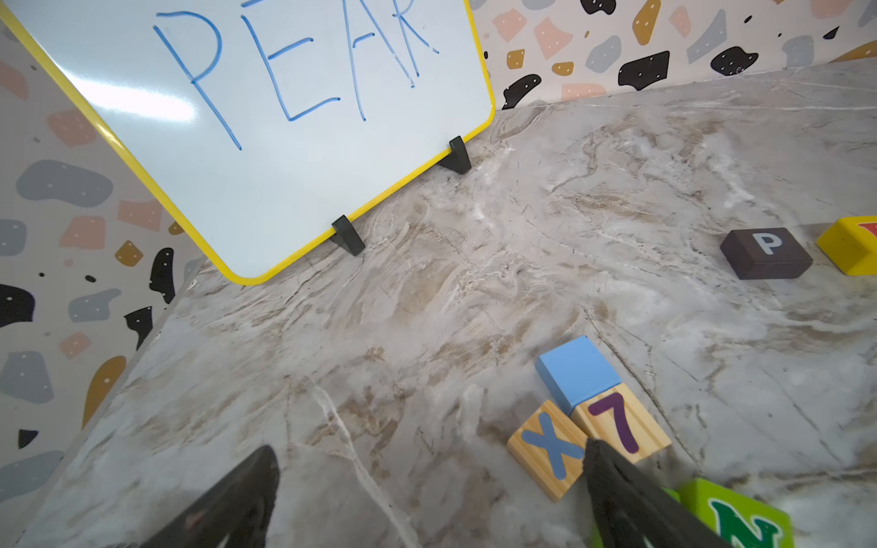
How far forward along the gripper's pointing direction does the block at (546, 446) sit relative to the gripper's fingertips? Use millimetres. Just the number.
34

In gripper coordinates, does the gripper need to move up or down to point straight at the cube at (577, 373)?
down

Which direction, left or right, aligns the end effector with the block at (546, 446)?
right

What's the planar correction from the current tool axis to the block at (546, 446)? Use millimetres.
right: 53; down: 39

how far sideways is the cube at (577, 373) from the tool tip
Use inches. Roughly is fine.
right: 3

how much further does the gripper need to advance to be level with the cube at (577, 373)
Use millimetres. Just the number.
61

